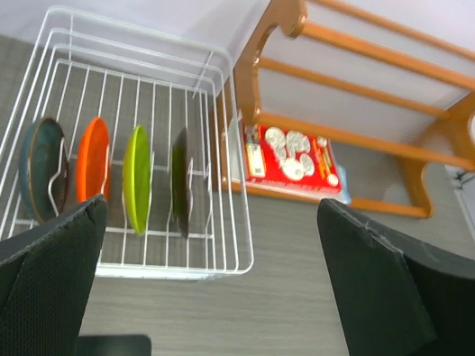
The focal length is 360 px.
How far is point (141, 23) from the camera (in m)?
0.58
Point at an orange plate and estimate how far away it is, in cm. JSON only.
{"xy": [93, 165], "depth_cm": 43.6}
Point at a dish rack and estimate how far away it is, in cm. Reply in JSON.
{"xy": [95, 66], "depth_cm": 64.5}
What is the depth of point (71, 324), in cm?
11.1
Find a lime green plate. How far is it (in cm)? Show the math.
Position in the image: (137, 159)
Edges: (137, 127), (137, 232)
Span in the image = 232 - 127 = 105 px
True span ≈ 13.1 cm
Depth = focal length * true span / span in the image = 360 * 13.1 / 105 = 44.9 cm
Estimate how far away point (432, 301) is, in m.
0.07
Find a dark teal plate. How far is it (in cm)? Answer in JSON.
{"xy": [43, 157], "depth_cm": 43.6}
